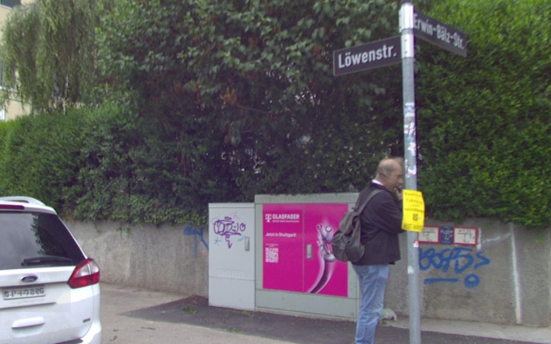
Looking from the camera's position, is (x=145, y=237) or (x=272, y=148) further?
(x=145, y=237)

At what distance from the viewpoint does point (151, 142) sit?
8.56 metres

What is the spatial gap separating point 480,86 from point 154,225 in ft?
16.9

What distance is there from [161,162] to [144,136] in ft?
3.75

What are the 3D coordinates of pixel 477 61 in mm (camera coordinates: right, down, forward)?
(2140, -1145, 6523)

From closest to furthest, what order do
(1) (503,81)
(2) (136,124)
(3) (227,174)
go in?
(1) (503,81) → (3) (227,174) → (2) (136,124)

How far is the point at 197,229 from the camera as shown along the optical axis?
331 inches

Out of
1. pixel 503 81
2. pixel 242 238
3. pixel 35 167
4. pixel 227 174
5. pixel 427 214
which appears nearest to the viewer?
pixel 427 214

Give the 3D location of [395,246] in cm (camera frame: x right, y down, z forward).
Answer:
(100, 62, 493)

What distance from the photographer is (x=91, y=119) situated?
9.66 metres

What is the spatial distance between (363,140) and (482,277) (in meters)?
2.00

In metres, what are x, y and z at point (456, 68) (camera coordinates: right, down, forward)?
(1.95, -1.10, 6.62)

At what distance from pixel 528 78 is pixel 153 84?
4.44 metres

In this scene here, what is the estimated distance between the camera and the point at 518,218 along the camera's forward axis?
6.46 metres

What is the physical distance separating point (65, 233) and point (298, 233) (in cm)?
336

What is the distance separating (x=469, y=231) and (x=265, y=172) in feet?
8.92

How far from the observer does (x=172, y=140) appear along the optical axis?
846 centimetres

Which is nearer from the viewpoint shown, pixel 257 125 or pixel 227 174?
pixel 257 125

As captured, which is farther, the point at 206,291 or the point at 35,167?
the point at 35,167

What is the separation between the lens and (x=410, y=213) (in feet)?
16.2

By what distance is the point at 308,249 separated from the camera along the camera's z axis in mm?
6963

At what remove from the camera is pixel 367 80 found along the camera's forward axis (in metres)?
6.36

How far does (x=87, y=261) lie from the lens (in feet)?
14.1
